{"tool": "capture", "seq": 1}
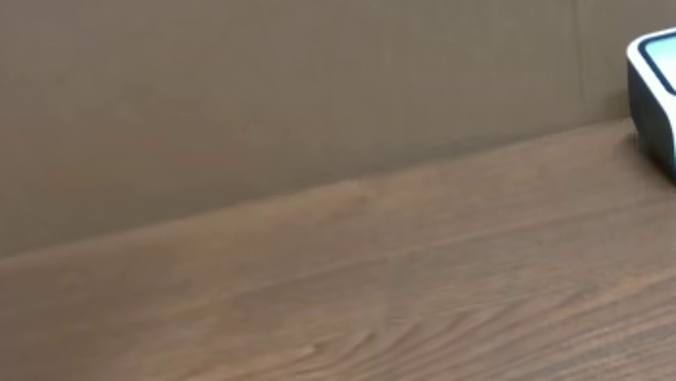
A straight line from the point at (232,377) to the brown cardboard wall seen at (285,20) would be 34 centimeters long.
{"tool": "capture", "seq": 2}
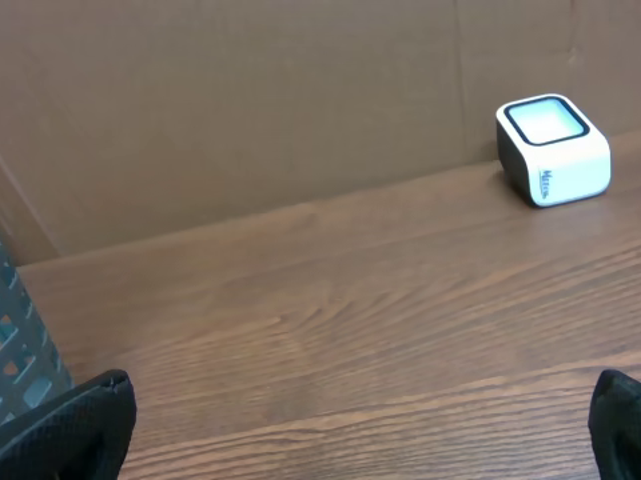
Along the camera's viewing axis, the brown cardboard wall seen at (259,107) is 59 centimeters out.
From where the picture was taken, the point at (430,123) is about 59 centimeters away.
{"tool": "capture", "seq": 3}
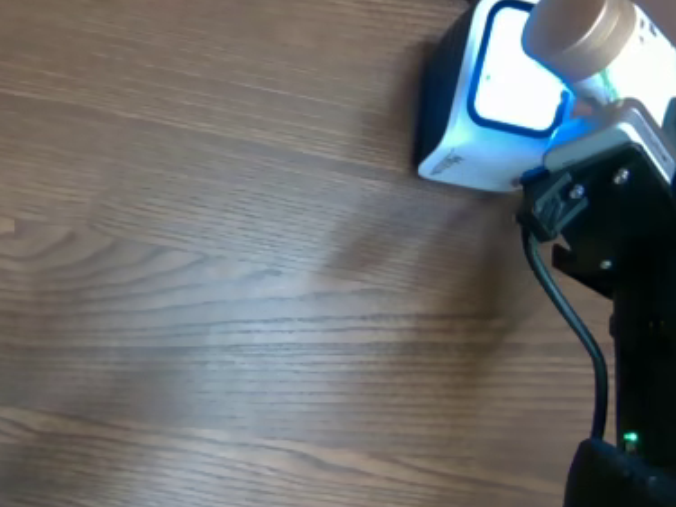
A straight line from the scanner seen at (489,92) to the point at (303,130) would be 13 centimeters long.
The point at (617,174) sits 29 centimeters from the camera.
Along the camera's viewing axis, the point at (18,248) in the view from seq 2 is 71 centimeters out.
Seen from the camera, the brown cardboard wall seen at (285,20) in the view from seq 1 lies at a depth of 60 centimeters.
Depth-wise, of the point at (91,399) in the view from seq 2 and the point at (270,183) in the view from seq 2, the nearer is the point at (91,399) in the view from seq 2.
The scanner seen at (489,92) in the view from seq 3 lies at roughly 42 centimeters from the camera.
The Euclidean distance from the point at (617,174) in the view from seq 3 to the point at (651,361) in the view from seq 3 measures 9 centimeters.
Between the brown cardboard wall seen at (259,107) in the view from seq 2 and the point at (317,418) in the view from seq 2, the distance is 43 centimeters.
